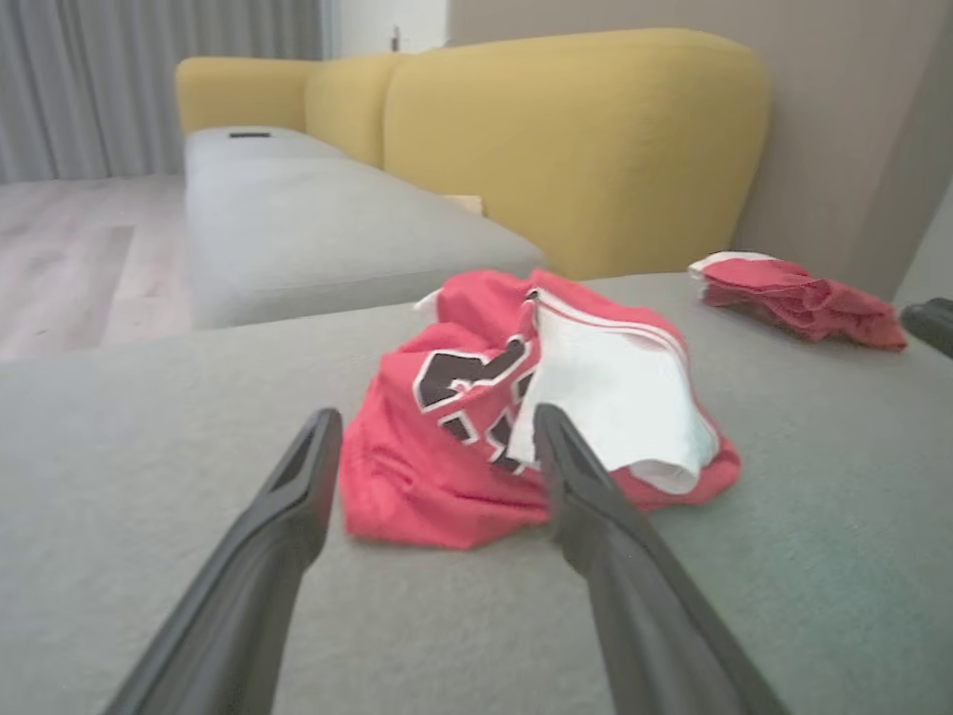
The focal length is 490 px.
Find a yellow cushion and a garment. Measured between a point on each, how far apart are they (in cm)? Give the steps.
Yellow cushion: pixel (348, 82), depth ~ 181.8 cm
Garment: pixel (812, 304), depth ~ 41.8 cm
Gap in the image plane ~ 124.4 cm
Depth gap = 181.8 - 41.8 = 140.0 cm
Total distance = sqrt(gap in the image plane**2 + depth gap**2) = sqrt(124.4**2 + 140.0**2) = 187.3 cm
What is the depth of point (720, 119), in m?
0.717
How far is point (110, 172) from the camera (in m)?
3.114
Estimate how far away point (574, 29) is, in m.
1.171
